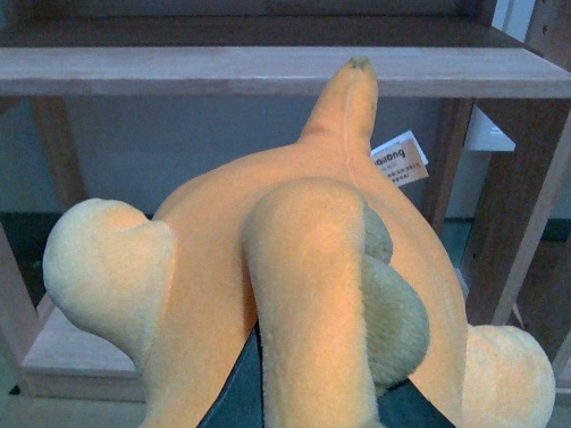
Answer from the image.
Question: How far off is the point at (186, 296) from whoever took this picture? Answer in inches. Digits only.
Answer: 5.1

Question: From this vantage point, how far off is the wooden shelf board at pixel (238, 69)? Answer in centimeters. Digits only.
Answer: 43.6

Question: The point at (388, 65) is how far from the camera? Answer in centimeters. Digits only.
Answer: 45.5

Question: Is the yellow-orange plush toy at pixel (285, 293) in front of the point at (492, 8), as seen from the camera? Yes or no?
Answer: yes

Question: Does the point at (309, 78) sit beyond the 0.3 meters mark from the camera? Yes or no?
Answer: yes

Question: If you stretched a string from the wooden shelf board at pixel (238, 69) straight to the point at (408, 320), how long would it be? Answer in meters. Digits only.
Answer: 0.405

